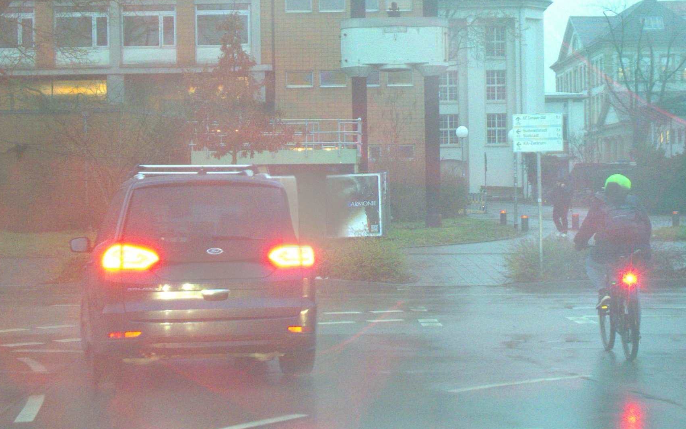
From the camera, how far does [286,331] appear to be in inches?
414

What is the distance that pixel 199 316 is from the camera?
408 inches

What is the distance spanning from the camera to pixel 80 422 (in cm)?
1018

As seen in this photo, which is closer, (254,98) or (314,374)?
(314,374)

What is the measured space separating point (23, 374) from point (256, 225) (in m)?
2.04

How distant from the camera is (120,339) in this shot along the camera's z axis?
1025 centimetres

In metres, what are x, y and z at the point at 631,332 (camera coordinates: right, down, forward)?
(2.57, 1.04, 12.28)

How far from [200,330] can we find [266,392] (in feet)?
2.27

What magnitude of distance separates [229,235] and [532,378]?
10.9 ft

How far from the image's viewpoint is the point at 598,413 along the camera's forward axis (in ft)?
39.7

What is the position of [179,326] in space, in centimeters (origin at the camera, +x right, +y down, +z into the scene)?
(-123, 83, 1036)

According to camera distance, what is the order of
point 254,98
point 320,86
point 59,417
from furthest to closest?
1. point 320,86
2. point 254,98
3. point 59,417

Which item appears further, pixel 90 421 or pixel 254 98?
pixel 254 98

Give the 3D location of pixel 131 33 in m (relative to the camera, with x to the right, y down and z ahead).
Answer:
(-10.23, -8.73, 66.82)

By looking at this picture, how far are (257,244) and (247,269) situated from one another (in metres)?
0.20

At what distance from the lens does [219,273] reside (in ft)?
34.3

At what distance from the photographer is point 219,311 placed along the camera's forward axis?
10.4 m

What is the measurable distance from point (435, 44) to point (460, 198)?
8724 millimetres

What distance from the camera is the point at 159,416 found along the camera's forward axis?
34.0ft

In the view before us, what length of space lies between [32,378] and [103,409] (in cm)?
57

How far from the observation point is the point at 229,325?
1039 centimetres

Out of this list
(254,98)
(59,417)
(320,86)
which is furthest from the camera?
(320,86)

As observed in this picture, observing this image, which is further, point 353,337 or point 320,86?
point 320,86
